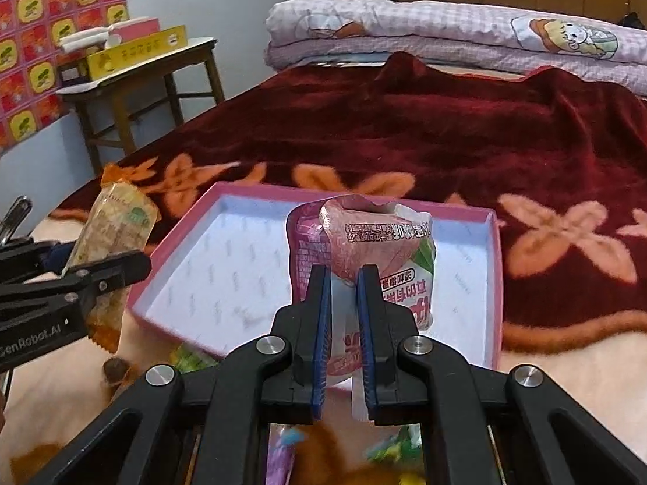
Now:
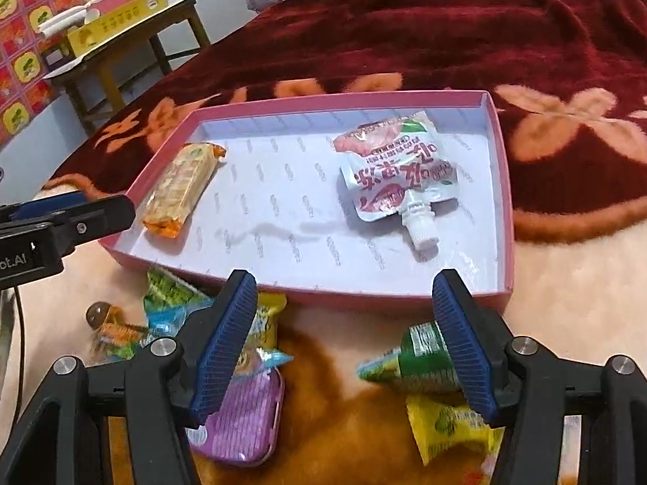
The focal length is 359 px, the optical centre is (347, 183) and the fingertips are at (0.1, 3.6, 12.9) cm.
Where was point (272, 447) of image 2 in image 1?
out of view
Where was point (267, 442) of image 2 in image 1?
out of view
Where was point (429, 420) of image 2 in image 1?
out of view
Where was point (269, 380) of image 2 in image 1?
[283, 453]
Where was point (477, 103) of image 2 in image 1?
[482, 220]
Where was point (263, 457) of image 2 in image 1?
out of view
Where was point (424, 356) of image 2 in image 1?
[419, 447]
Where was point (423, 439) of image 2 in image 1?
out of view
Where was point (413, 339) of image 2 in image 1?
[411, 433]
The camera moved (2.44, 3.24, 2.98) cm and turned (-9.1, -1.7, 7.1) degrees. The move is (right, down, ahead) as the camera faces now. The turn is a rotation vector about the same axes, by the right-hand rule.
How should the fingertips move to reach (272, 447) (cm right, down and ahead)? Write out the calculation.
Same point in image 1: out of view, so can't triangulate
Depth ~ 13.5 cm
Right of the camera ~ -3.6 cm
Down from the camera ~ 12.6 cm
From the fingertips = (right, down, depth) - fingertips = (-3.6, 12.6, 13.5) - (0.1, 3.6, 12.9) = (-3.7, 9.0, 0.6) cm
Between the fingers? no
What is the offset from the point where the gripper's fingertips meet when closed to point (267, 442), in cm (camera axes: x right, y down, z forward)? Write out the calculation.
Same point in image 1: out of view, so can't triangulate
Depth ~ 13.4 cm
Right of the camera ~ -3.8 cm
Down from the camera ~ 12.2 cm
From the fingertips = (right, down, depth) - fingertips = (-3.8, 12.2, 13.4) - (0.1, 3.6, 12.9) = (-3.9, 8.6, 0.5) cm
Between the fingers? no
